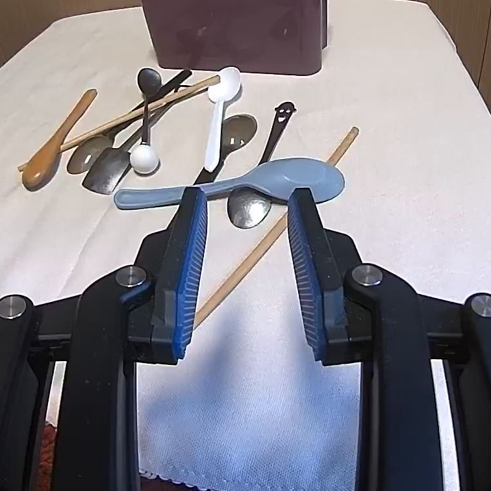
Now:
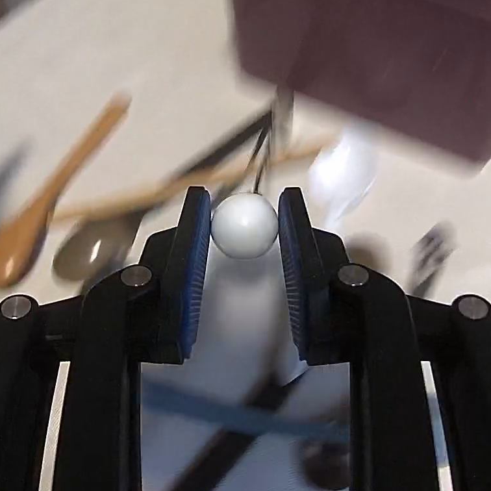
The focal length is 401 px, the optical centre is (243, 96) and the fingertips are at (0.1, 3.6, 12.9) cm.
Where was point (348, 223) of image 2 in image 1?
[228, 111]
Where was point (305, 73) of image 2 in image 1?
[200, 55]
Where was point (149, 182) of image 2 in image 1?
[117, 119]
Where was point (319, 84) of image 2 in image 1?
[210, 58]
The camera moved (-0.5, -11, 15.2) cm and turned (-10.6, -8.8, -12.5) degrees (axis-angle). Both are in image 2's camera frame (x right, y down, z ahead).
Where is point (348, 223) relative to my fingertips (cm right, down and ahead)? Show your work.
In image 1: (228, 111)
Lens distortion: large, but it mostly cancels out here
With the camera's turn undone = (228, 111) rotated by (10.6, 8.8, 12.5) degrees = (295, 40)
Shift in y = 40 - 223 = -183 px
Pixels from centre = 40 - 96 = -56 px
Depth = (focal length * move down - pixels from centre * move ahead) / shift = (401 * (-11) - (-56) * 15.2) / (-183) = (-4411 - (-851.2)) / (-183) = -3559.8 / (-183) = 19.5 cm
Right of the camera: about 5.4 cm
Down from the camera: about 6.6 cm
Offset = (right, down, depth) - fingertips = (5.4, 6.6, 19.5) - (0.1, 3.6, 12.9) = (5.3, 3.0, 6.6) cm
Between the fingers? no
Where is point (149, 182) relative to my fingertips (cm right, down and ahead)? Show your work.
In image 1: (117, 119)
Lens distortion: small
With the camera's turn undone = (117, 119) rotated by (10.6, 8.8, 12.5) degrees = (187, 25)
Shift in y = 25 - 182 = -157 px
Pixels from centre = 25 - 96 = -71 px
Depth = (focal length * move down - pixels from centre * move ahead) / shift = (401 * (-11) - (-71) * 15.2) / (-157) = (-4411 - (-1079.2)) / (-157) = -3331.8 / (-157) = 21.2 cm
Right of the camera: about -5.2 cm
Down from the camera: about 4.7 cm
Offset = (right, down, depth) - fingertips = (-5.2, 4.7, 21.2) - (0.1, 3.6, 12.9) = (-5.3, 1.1, 8.3) cm
Between the fingers? no
